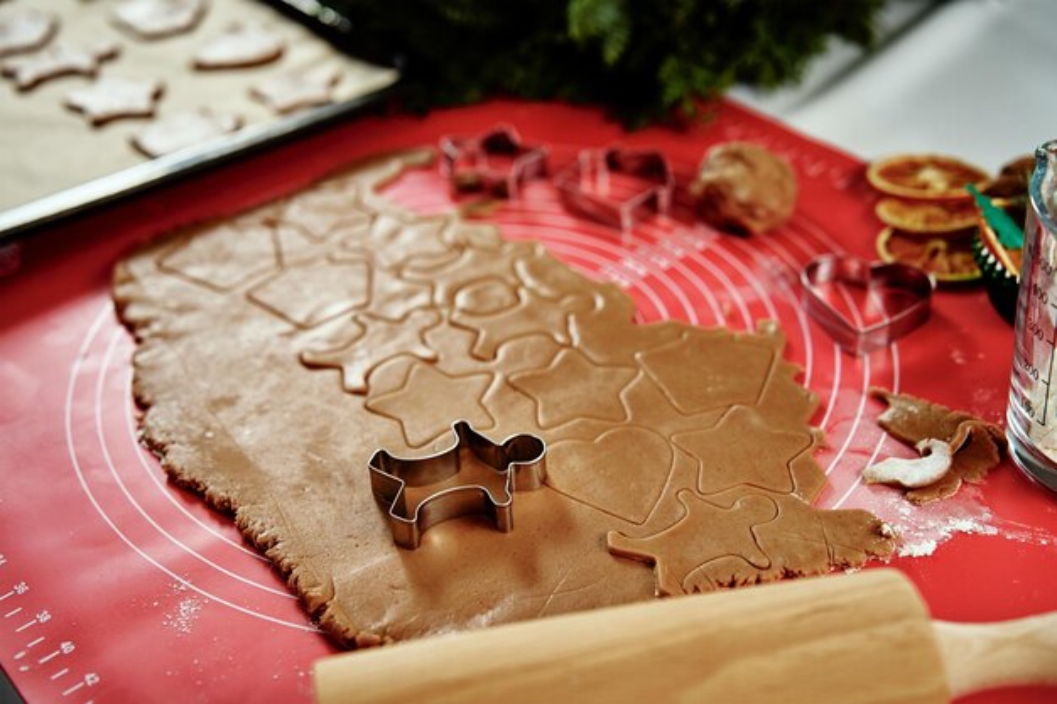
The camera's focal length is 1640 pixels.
[request] How far is the spot at column 448, row 527 from where the picture was taken, in inches? Leave out the unit.
[reply] 25.4
[request] Work out how far the ball of dough at column 745, row 188 is from the camera's viewpoint. In inches, please. Leave out the unit.
[reply] 30.8
[request] Distance of the dried orange slice at column 924, row 176 from the lens, in inches? Leave out the unit.
[reply] 32.2
[request] If I'm looking through this camera, how far away is the metal cookie cutter at column 456, row 497, in inches? Leave out the unit.
[reply] 25.2
